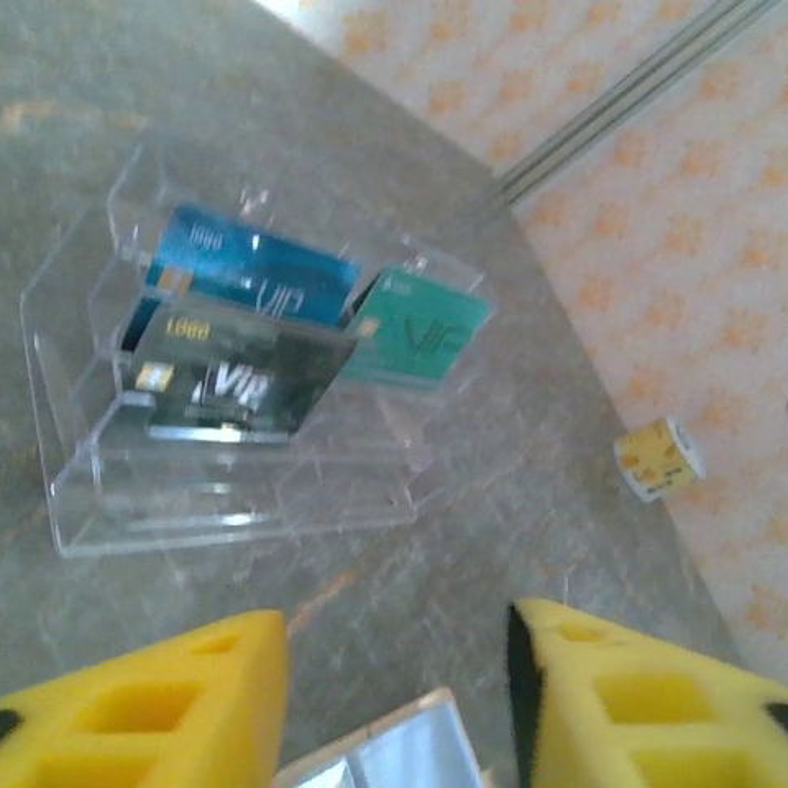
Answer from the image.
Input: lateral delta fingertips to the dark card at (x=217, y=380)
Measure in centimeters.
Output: left 6.6 centimeters
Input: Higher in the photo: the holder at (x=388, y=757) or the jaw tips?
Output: the jaw tips
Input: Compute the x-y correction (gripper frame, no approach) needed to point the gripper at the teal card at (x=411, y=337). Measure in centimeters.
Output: right 0.3 centimeters and down 3.6 centimeters
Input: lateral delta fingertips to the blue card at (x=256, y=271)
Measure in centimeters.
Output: left 5.3 centimeters
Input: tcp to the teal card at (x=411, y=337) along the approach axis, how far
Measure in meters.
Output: 0.218 meters
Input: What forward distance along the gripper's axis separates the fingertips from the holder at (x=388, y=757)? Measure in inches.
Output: 4.1 inches
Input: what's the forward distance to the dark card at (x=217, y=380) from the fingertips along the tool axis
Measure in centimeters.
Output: 13.8 centimeters
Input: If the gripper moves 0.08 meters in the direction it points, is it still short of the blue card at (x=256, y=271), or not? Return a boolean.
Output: true
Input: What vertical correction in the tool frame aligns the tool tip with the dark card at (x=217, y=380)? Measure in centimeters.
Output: down 2.2 centimeters
